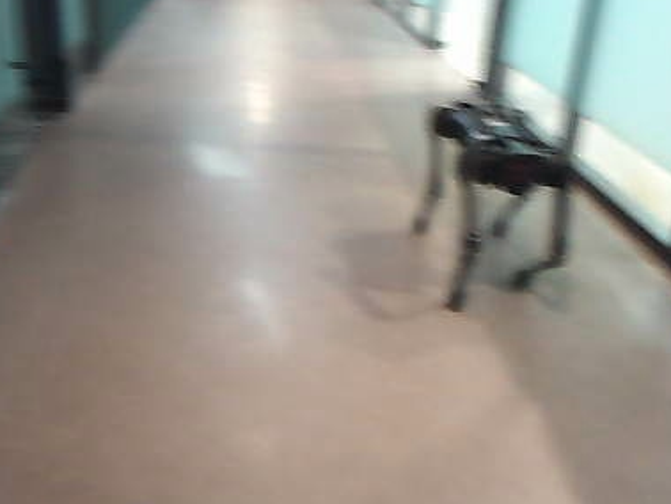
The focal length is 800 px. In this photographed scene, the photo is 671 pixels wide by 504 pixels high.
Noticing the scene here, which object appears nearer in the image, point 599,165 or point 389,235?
point 389,235

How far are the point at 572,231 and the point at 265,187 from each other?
1.173m

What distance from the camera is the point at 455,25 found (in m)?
5.448

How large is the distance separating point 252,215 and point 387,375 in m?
1.109

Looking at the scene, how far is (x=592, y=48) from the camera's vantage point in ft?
11.020

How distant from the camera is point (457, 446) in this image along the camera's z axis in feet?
5.698

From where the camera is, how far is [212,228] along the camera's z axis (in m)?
2.788

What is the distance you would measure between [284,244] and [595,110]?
1.471m

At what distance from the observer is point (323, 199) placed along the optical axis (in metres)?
3.096

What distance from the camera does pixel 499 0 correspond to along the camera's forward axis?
4.420 metres

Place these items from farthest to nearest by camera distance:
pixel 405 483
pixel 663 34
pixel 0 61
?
pixel 0 61, pixel 663 34, pixel 405 483

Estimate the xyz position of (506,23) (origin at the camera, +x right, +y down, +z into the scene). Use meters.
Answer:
(0.923, -1.230, 4.421)

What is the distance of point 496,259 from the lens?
2.665 m

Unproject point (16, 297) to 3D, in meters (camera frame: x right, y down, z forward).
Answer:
(-0.904, 0.129, 2.264)

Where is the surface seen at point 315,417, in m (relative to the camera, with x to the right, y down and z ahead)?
(-0.046, 0.374, 1.804)

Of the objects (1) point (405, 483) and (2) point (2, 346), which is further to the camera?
(2) point (2, 346)

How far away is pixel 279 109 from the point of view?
429.6cm

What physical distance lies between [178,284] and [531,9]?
8.414 feet

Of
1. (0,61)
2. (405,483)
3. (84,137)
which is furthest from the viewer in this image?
(84,137)

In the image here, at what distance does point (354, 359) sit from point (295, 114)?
241.7 centimetres

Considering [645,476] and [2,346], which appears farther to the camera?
[2,346]

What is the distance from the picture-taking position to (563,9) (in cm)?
365.7

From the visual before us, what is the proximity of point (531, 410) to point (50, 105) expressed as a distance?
292.6 cm
